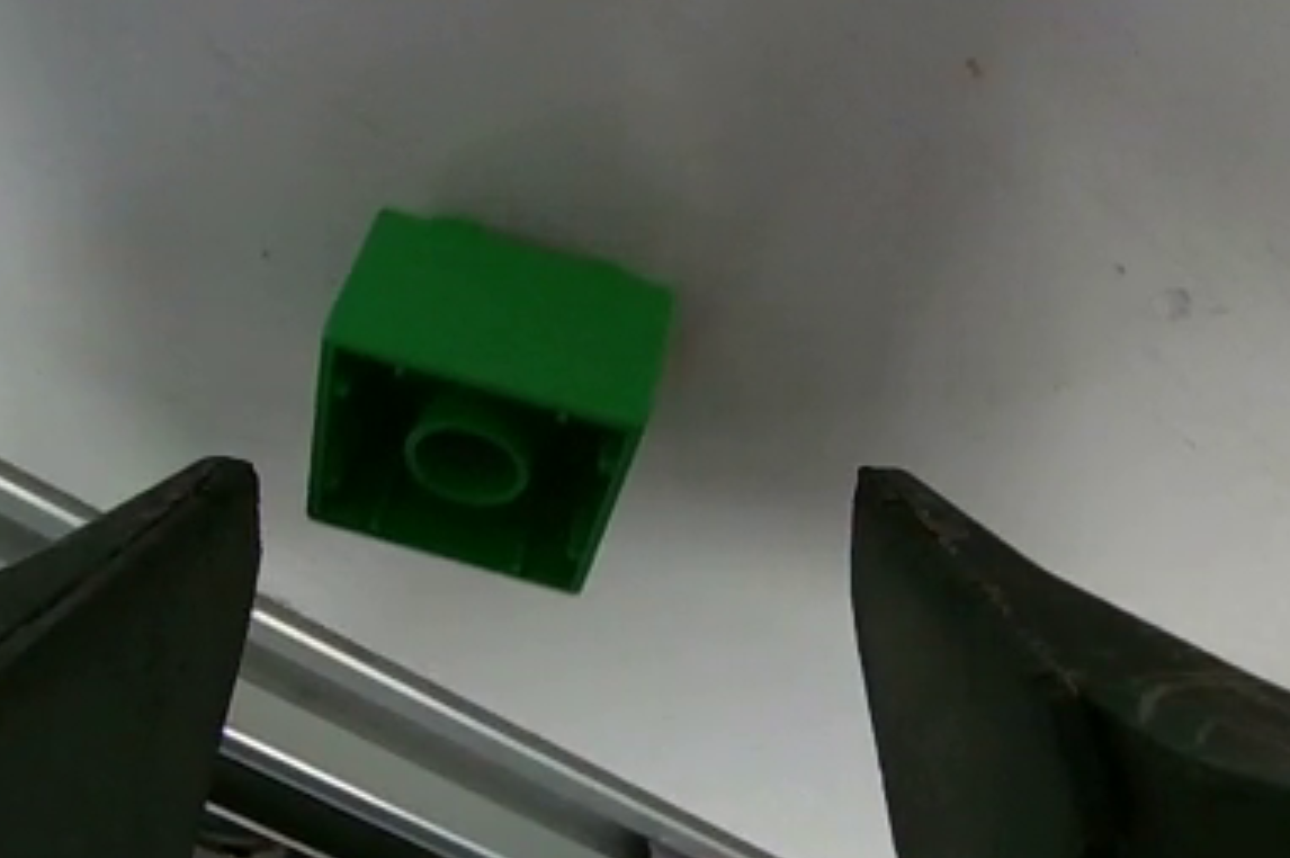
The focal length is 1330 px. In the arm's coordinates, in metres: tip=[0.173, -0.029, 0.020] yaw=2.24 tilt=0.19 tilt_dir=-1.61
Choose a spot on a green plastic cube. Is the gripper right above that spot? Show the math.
Green plastic cube: at (491, 363)
Going straight down, the gripper lands at: (548, 490)
Error right in the picture ≈ -0.004 m
Error up in the picture ≈ 0.025 m
Picture right, in the arm's axes = (cos(yaw), sin(yaw)) = (cos(2.24), sin(2.24)) = (-0.620, 0.784)
Picture up, in the arm's axes = (-sin(yaw), cos(yaw)) = (-0.784, -0.620)
Move = error right × picture right + error up × picture up = -0.004 × (-0.620, 0.784) + 0.025 × (-0.784, -0.620) = (-0.017, -0.019) m
Target = tip + move = (0.173, -0.029) + (-0.017, -0.019) = (0.156, -0.048) m
Distance to move = √((-0.017)² + (-0.019)²) = 0.025 m
Lined up (within 0.02 m)? 0.025 ≥ 0.02, so no
